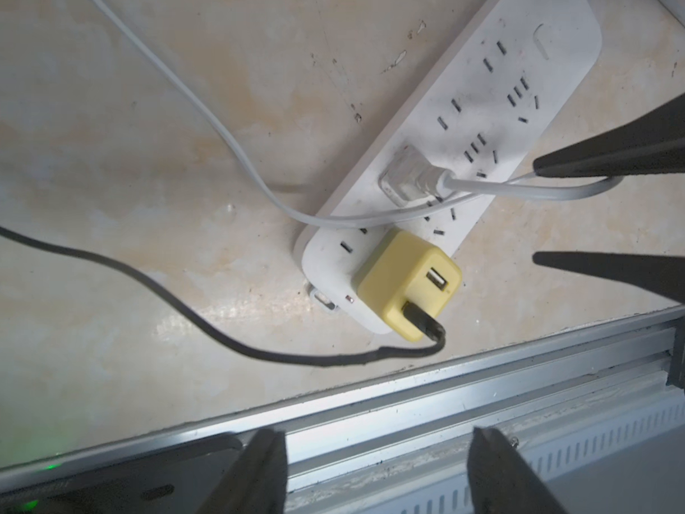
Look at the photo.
(1) By how much, and which way, is the white power strip @ x=483, y=105 off to the side of the gripper? Answer in metres.
Solution: 0.073 right
(2) Q: lateral offset of the yellow adapter from the end effector's fingertips. Answer in metres.
Solution: 0.022 right
(3) Looking through the wrist camera, do I go up or down to face the white power strip @ x=483, y=105 head-on?
Solution: up
(4) How far forward is the yellow adapter, measured from the fingertips along where the gripper points? Answer in metres. Number only.
Solution: 0.084
(5) camera to the white power strip @ x=483, y=105 distance pls
Answer in metres. Number only.
Solution: 0.225
